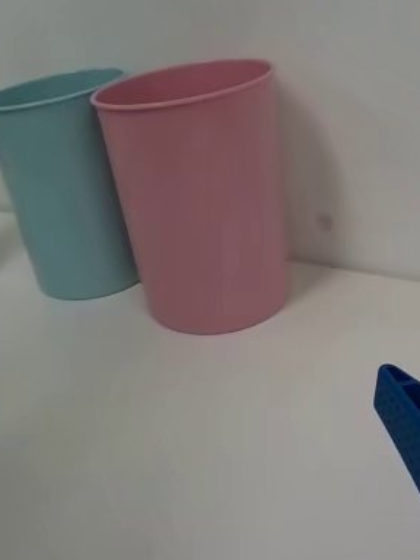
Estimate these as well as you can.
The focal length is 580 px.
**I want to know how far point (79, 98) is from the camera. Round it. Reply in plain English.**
The camera sees point (79, 98) at a depth of 52 cm.

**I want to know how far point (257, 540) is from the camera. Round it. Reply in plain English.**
The camera sees point (257, 540) at a depth of 36 cm.

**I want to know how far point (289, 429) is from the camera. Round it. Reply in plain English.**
The camera sees point (289, 429) at a depth of 43 cm.

